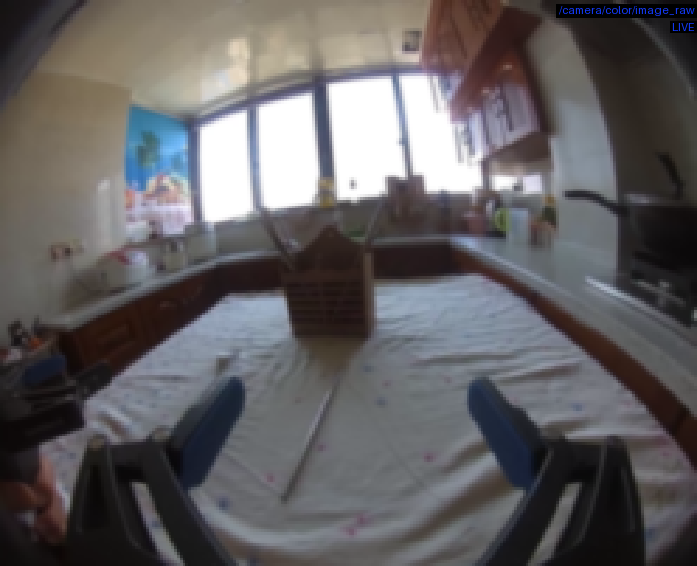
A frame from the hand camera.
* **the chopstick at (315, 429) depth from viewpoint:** 24 cm
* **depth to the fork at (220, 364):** 37 cm
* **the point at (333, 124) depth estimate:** 193 cm
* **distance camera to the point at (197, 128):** 195 cm
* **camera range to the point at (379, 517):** 14 cm
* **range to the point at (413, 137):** 188 cm
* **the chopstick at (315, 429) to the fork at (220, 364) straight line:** 22 cm
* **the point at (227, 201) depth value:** 221 cm
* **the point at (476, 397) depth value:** 10 cm
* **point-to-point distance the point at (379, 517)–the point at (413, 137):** 232 cm
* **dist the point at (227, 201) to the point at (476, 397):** 264 cm
